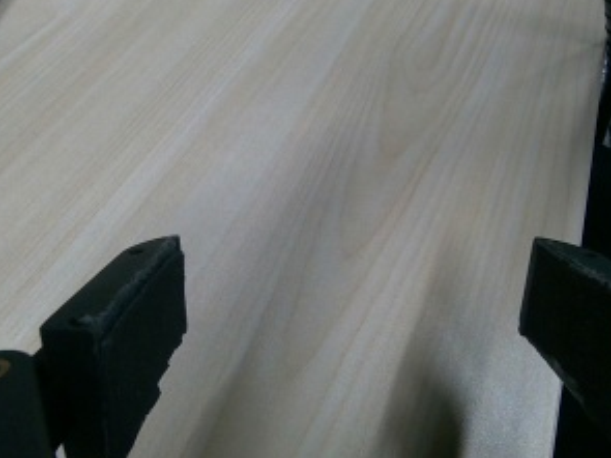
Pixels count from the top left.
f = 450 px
As for the spot at pixel 574,336 and the spot at pixel 508,324, the farther away is the spot at pixel 508,324.
The straight-line distance between the spot at pixel 508,324 and the spot at pixel 50,353 is 118 millimeters.
From the camera's viewpoint, the closer of the spot at pixel 417,94 and the spot at pixel 400,216 is the spot at pixel 400,216.
The camera is separated from the spot at pixel 593,44 by 200 millimeters.
Comparing how far the spot at pixel 104,255 and the spot at pixel 50,353 are from the camera, the nearer is the spot at pixel 50,353.
